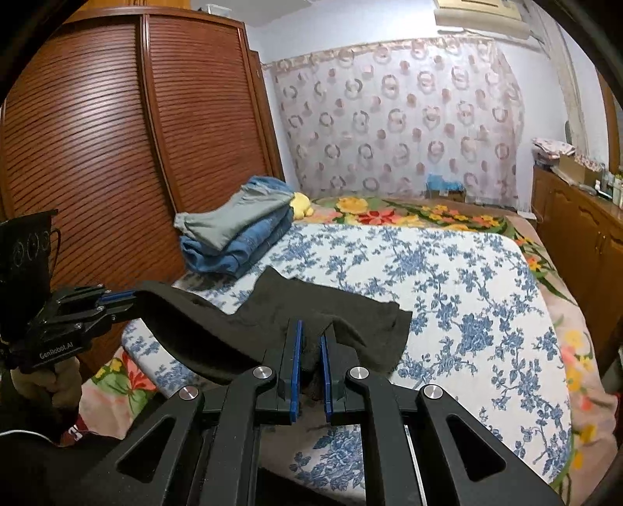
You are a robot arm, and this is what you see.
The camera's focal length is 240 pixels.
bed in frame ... true
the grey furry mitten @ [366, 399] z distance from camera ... not in this picture
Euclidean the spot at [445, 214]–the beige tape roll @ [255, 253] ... beige tape roll not found
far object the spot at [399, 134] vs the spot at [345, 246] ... the spot at [399, 134]
